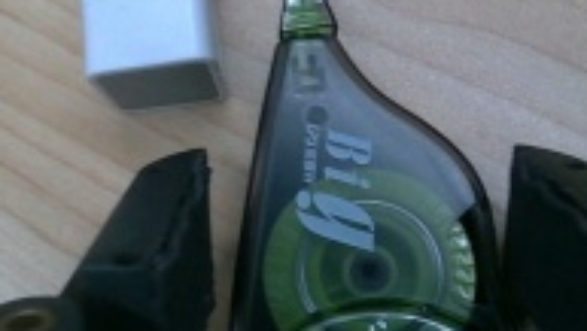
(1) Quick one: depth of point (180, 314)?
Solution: About 0.075 meters.
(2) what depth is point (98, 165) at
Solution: About 0.115 meters.
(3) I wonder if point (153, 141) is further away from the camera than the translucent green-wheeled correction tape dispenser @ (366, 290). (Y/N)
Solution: Y.
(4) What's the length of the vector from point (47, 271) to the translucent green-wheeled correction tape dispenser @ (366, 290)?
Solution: About 0.054 meters.
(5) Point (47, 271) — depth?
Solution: About 0.111 meters.
